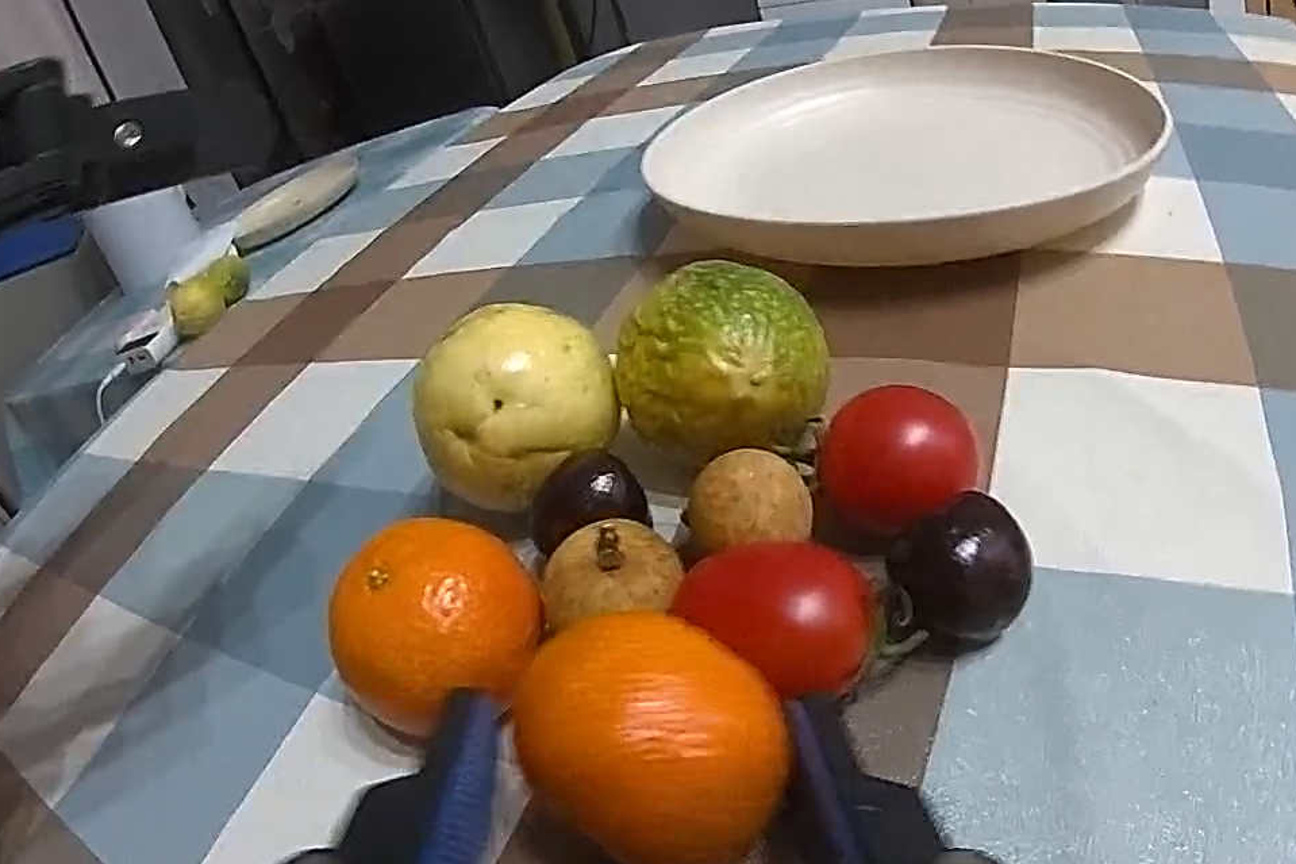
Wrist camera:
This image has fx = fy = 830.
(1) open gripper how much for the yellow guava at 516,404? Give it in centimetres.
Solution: 4.6 centimetres.
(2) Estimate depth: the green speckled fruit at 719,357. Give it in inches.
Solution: 6.2 inches.
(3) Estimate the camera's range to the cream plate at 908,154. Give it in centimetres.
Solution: 28.9 centimetres.
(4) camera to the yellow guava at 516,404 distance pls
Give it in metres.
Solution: 0.168 metres.
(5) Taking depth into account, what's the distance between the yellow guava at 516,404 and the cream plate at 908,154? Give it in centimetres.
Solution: 21.2 centimetres.
